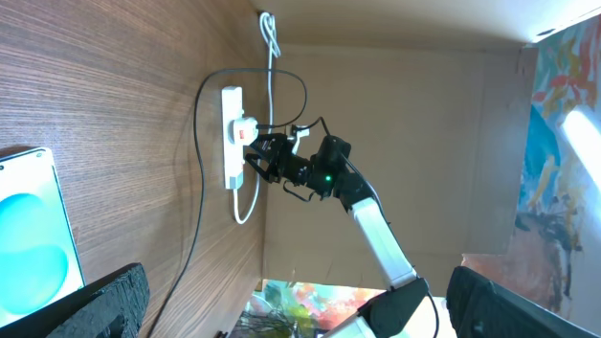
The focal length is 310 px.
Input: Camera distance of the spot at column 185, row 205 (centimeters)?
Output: About 47 cm from the camera.
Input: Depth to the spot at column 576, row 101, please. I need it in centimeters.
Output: Approximately 222 cm.
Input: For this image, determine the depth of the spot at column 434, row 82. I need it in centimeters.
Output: Approximately 93 cm.
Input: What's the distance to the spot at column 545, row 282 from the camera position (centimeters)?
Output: About 225 cm from the camera.
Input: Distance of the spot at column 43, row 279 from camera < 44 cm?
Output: yes
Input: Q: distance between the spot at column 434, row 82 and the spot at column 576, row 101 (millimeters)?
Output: Somewhere around 2081 mm.
